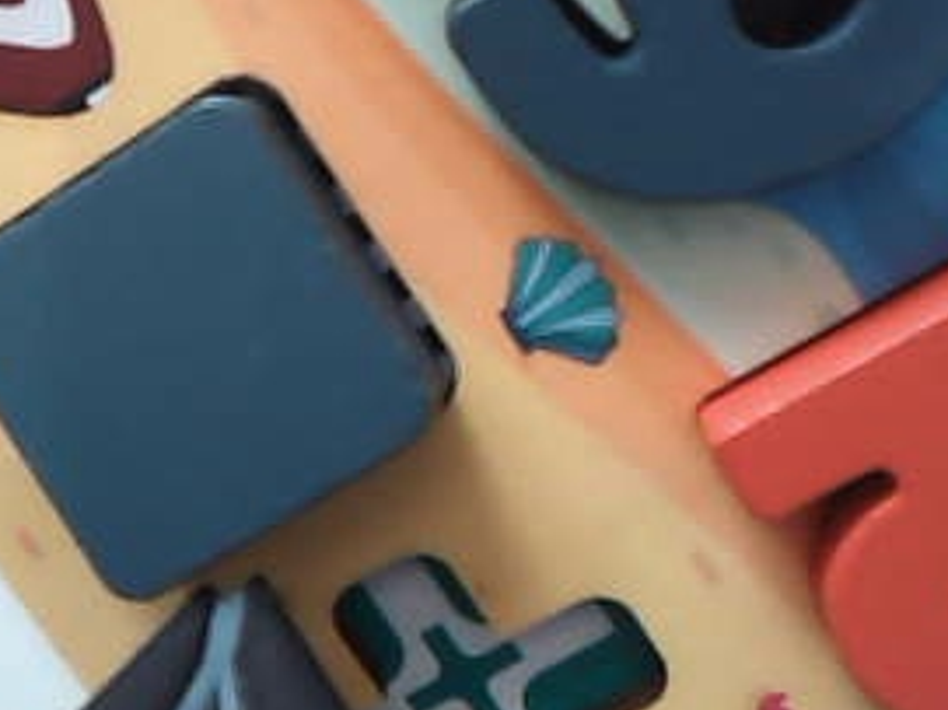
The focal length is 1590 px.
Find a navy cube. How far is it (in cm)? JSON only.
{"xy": [190, 337], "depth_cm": 13.0}
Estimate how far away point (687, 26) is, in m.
0.121
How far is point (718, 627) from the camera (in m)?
0.141
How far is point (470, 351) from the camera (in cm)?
13.7
